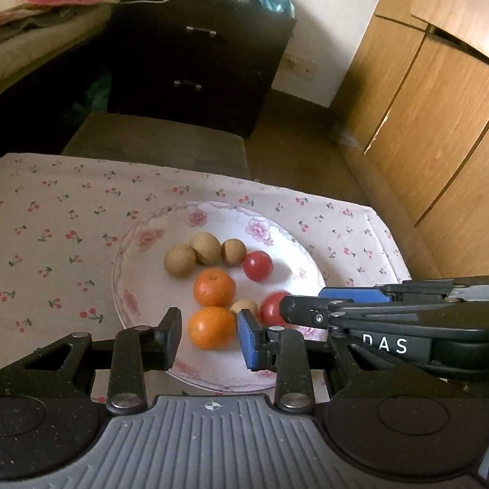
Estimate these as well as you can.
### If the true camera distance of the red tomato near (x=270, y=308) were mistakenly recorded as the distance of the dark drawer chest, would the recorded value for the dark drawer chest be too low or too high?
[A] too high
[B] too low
[B]

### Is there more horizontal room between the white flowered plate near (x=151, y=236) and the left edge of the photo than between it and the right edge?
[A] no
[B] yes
[A]

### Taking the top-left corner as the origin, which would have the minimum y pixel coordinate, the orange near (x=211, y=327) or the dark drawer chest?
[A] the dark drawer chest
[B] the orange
[A]

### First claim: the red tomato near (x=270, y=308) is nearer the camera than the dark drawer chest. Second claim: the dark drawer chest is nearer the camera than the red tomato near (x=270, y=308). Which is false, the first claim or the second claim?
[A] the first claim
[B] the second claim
[B]

